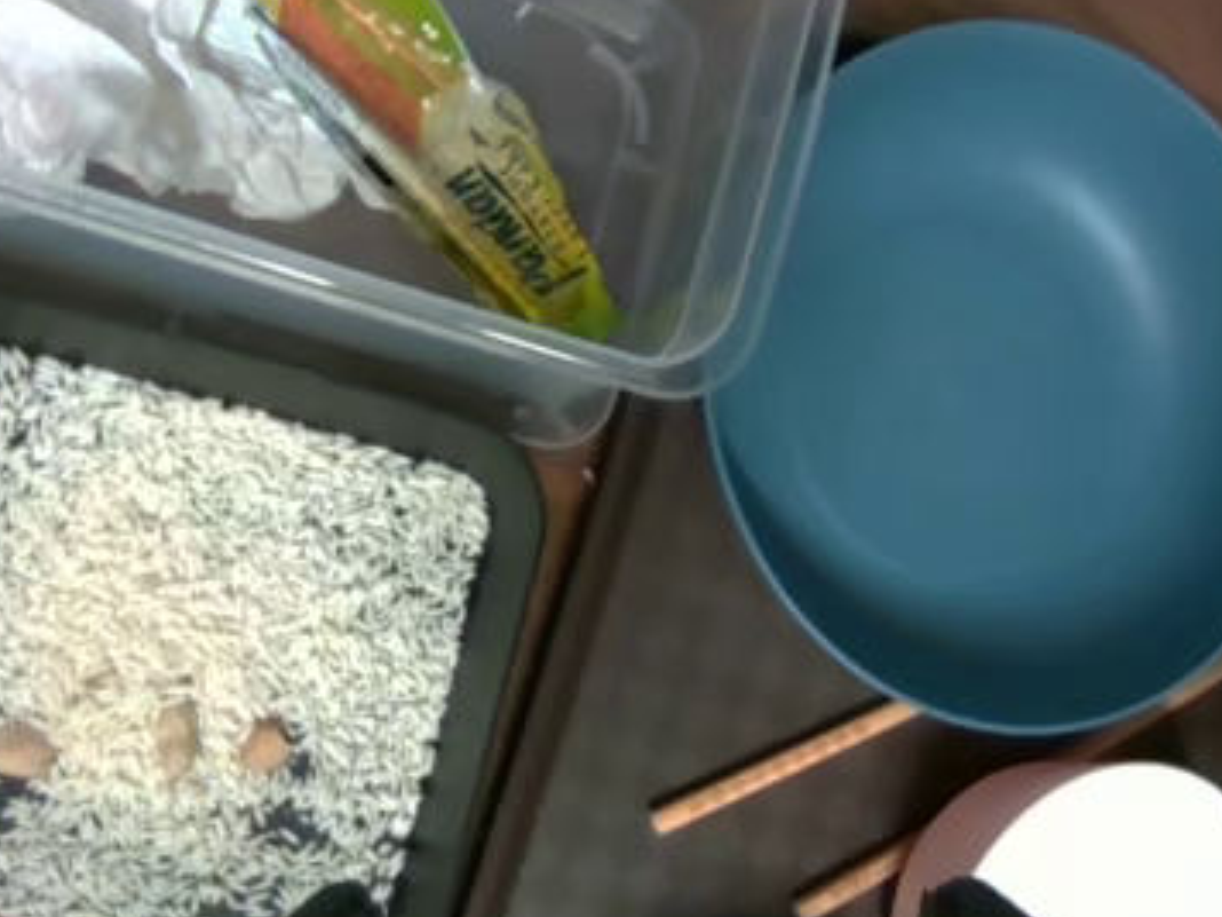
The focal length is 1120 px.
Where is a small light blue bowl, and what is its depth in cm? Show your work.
Position in the image: (1021, 406)
Endpoints: (914, 703), (1158, 72)
Size in pixels = sqrt((1158 - 914)^2 + (703 - 72)^2) = 677 px
True size: about 20.1 cm
Depth = focal length * true size / size in pixels = 1120 * 20.1 / 677 = 33.3 cm
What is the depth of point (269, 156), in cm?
28.9
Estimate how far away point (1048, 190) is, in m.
0.359
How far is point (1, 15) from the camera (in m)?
0.258
